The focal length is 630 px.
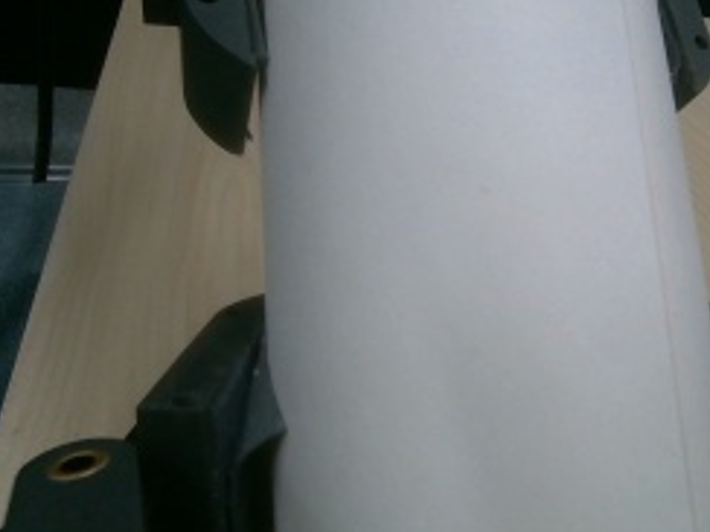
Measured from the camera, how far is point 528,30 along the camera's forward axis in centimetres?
7.6

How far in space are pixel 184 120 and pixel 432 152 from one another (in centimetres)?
27.0

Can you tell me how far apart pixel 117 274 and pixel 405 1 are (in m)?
0.182

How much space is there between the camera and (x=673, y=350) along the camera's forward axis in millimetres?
66

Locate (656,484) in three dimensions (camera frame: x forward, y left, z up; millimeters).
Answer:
(61, -31, -22)

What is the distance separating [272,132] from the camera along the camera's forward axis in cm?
8.5

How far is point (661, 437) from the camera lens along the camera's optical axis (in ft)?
0.204

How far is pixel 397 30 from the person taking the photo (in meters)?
0.077

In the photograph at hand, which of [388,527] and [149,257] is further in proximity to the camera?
[149,257]

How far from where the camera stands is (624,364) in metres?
0.064

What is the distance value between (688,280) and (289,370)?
0.155 ft

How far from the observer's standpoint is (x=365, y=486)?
0.064 meters

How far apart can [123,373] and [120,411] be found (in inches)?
0.57

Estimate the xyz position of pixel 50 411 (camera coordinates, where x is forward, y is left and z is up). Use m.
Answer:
(0.186, 0.086, -0.042)

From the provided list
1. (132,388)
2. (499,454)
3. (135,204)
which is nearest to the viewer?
(499,454)

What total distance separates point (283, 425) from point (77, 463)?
0.069 feet

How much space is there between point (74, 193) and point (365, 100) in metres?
0.221

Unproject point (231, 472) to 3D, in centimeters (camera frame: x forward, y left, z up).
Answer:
(6.8, 1.3, -2.2)

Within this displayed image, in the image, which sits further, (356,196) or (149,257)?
(149,257)

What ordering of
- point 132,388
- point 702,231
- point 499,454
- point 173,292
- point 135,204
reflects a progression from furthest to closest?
1. point 702,231
2. point 135,204
3. point 173,292
4. point 132,388
5. point 499,454

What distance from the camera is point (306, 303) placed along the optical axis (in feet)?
0.241

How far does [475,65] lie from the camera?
2.92 inches
